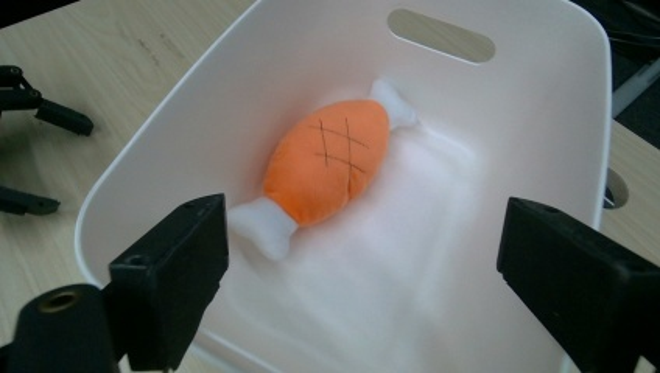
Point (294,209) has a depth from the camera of twenty-five centimetres.
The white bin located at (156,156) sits sixteen centimetres from the camera.
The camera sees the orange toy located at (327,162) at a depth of twenty-five centimetres.
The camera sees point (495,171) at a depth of thirty centimetres.
